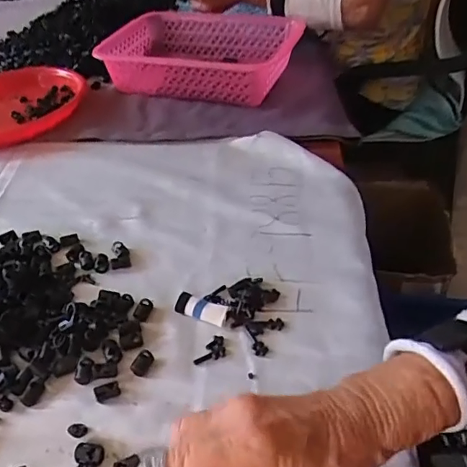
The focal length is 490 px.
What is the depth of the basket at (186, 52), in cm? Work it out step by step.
Endpoints: (100, 43), (287, 64)
True size ≈ 27.4 cm
Size in pixels = √((287 - 100)² + (64 - 43)²) = 188 px
Distance = focal length × true size / size in pixels = 490 × 27.4 / 188 = 71.4 cm
